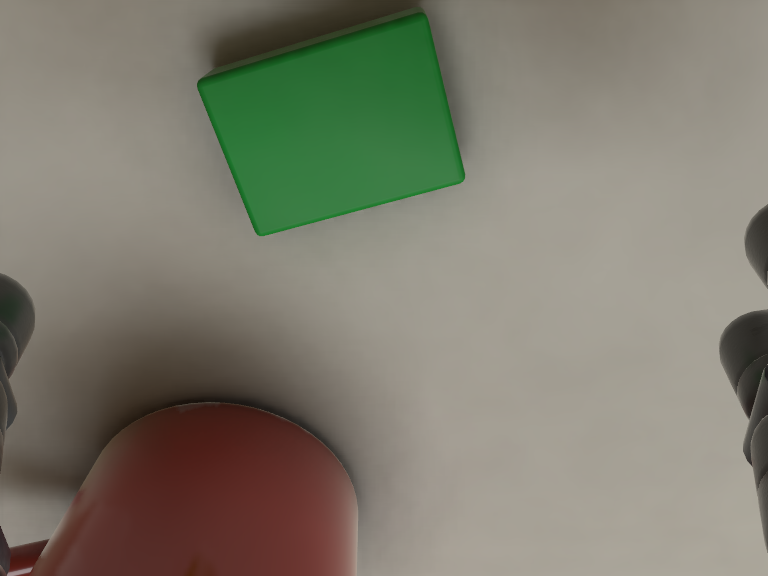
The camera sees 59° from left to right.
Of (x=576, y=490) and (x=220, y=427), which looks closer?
(x=220, y=427)

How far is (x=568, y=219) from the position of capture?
0.20 metres

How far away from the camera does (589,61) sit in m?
0.18

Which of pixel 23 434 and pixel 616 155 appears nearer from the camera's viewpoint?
pixel 616 155

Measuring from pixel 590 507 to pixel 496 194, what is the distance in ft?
0.42

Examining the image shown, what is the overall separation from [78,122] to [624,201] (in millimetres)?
154

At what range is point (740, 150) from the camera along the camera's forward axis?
186mm

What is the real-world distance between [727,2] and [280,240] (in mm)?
133

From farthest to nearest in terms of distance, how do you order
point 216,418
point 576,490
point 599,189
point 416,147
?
point 576,490
point 216,418
point 599,189
point 416,147

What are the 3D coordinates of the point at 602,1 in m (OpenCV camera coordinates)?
(0.055, -0.072, 0.169)

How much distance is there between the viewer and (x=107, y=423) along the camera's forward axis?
231 millimetres

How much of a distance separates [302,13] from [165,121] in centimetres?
4.7

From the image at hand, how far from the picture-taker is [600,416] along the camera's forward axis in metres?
0.23

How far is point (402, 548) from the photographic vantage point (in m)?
0.26

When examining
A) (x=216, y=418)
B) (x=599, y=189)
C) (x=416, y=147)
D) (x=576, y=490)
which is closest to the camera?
(x=416, y=147)

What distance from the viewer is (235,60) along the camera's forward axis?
17.6cm

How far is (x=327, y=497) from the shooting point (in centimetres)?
21.2

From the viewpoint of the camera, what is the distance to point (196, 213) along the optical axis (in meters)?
0.20

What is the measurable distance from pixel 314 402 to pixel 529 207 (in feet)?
0.31

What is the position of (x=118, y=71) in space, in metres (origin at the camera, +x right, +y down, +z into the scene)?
(-0.070, -0.057, 0.178)

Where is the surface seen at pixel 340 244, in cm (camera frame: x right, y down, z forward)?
(-1.3, -1.3, 20.0)

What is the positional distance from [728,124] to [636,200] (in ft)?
0.10

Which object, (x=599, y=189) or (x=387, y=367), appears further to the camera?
(x=387, y=367)
